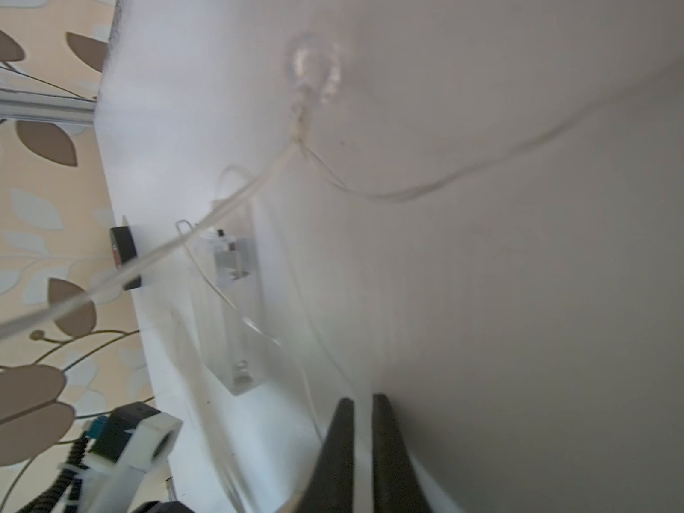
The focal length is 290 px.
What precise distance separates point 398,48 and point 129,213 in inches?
17.33

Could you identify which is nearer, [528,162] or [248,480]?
[528,162]

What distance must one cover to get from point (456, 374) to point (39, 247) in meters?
0.726

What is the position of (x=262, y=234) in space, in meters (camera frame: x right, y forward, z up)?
(-0.036, 0.134, 0.010)

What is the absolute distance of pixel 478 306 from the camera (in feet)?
0.217

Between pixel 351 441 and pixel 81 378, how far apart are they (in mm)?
723

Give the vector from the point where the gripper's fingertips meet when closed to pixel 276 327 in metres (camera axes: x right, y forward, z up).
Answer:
(-0.037, 0.047, 0.017)

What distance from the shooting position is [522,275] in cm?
5.8

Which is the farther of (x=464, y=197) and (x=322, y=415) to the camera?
(x=322, y=415)

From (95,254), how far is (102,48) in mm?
370

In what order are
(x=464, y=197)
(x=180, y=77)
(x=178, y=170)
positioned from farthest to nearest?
1. (x=178, y=170)
2. (x=180, y=77)
3. (x=464, y=197)

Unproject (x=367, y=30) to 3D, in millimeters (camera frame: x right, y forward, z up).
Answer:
(7, 74, 55)

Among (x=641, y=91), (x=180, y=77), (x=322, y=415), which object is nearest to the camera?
(x=641, y=91)

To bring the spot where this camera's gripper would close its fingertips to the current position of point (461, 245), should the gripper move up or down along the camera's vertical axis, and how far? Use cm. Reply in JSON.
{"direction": "up", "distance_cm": 5.2}

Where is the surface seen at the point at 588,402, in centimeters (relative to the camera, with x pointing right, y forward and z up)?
(4.8, 5.4, -2.7)

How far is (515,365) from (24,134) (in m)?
0.769

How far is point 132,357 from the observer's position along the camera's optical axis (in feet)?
2.068

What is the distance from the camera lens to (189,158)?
0.608 feet

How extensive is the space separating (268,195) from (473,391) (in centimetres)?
10.0

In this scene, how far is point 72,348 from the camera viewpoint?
56.8 centimetres

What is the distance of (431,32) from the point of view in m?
0.062

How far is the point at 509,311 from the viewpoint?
61 millimetres

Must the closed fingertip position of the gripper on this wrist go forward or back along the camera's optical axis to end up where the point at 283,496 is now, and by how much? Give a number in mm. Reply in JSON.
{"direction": "forward", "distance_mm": 81}

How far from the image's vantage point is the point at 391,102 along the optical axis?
0.073m

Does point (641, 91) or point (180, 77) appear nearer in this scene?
point (641, 91)

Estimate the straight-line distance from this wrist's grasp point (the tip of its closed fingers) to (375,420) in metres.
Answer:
0.014

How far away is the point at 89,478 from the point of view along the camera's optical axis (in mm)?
245
